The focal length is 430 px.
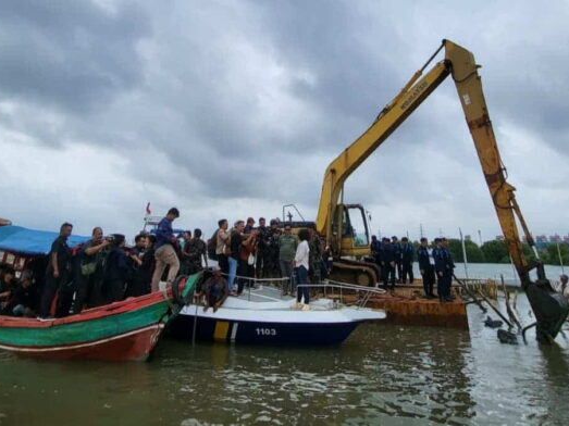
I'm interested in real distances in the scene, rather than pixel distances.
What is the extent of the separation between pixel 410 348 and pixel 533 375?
2517 millimetres

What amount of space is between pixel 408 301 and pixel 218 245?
18.7 feet

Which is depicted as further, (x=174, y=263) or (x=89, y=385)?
(x=174, y=263)

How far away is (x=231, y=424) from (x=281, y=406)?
86 centimetres

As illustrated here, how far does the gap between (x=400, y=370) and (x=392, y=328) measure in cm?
422

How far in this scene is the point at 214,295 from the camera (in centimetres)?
910

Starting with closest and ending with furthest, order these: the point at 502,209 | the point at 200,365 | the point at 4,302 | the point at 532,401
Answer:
the point at 532,401 < the point at 200,365 < the point at 4,302 < the point at 502,209

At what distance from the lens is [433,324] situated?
11899 millimetres

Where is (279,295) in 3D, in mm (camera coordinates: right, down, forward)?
(-140, 2074, 10834)

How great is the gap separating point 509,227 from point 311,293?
526cm

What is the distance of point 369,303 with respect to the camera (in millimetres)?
12179

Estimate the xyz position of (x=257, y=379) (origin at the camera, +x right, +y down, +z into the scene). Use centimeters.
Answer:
(-44, 268, 688)

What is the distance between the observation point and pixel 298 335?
894 cm

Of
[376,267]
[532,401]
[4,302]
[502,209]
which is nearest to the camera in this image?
[532,401]

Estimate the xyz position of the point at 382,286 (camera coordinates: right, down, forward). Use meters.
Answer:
(3.46, 2.61, 15.29)

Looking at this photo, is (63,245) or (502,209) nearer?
(63,245)

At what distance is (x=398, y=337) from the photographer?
35.7 ft

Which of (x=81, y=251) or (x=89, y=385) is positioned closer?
(x=89, y=385)

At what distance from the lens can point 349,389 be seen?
652 centimetres

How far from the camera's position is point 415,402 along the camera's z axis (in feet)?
19.9

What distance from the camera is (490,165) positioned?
1137cm

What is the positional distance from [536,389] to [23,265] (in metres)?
11.3

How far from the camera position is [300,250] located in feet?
30.3
